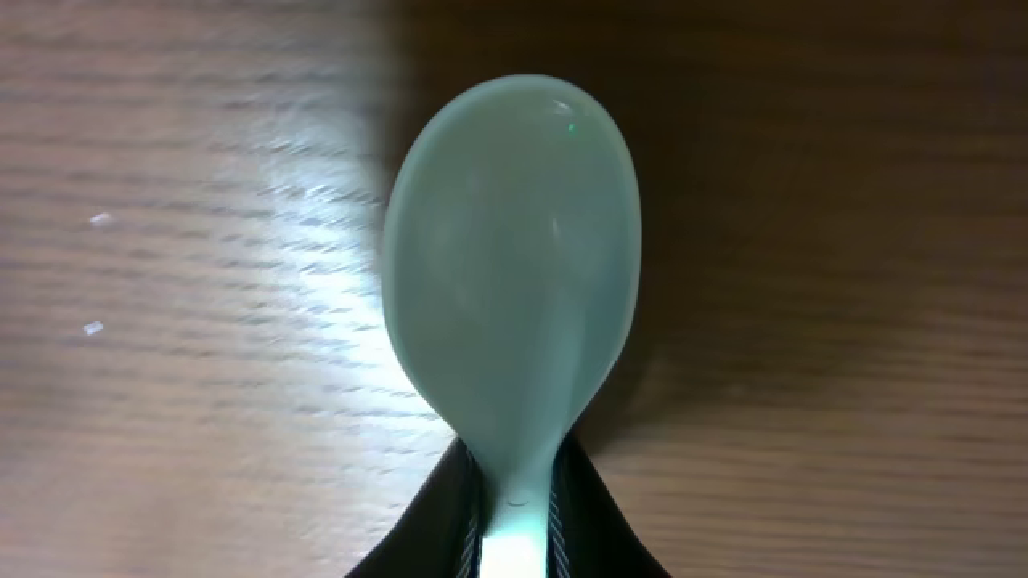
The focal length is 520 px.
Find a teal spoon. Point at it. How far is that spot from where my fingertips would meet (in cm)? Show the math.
Where the fingertips would meet: pixel (508, 478), depth: about 9.5 cm
Teal spoon: pixel (516, 230), depth: about 6.3 cm
Ahead = object depth - fingertip depth = 6.3 - 9.5 = -3.2 cm
Right of the fingertips: about 0.1 cm
Down from the fingertips: about -4.2 cm
Total distance = sqrt(ahead^2 + right^2 + down^2) = sqrt((-3.2)^2 + 0.1^2 + (-4.2)^2) = 5.3 cm
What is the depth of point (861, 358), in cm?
8.2
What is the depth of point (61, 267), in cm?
7.6
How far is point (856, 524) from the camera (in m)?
0.106
